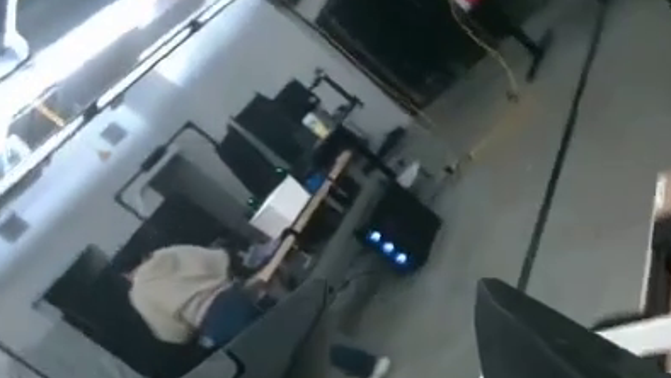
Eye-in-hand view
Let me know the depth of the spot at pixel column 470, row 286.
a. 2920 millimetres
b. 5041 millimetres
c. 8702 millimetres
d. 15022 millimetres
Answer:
a
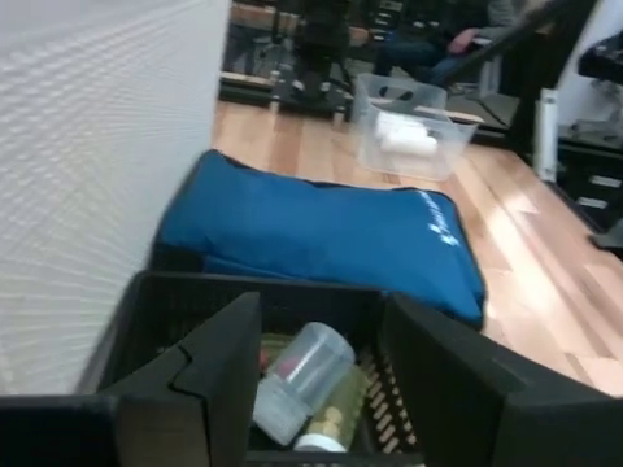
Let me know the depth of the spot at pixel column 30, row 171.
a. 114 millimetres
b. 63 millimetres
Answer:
a
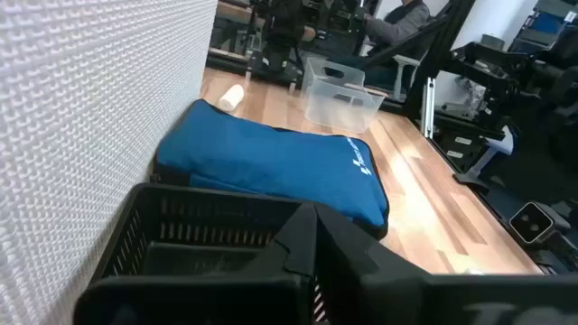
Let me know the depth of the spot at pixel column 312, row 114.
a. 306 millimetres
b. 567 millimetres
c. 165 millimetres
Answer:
b
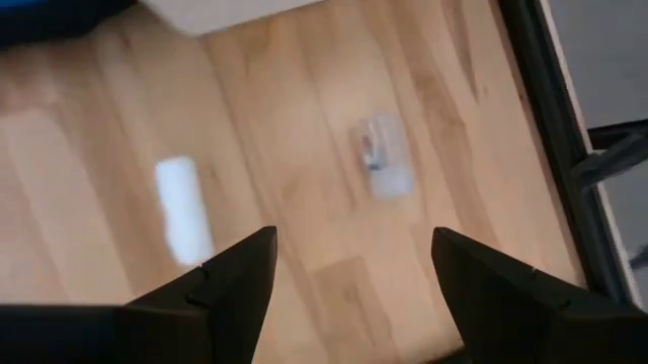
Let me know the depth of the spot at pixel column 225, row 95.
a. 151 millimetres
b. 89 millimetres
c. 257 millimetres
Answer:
c
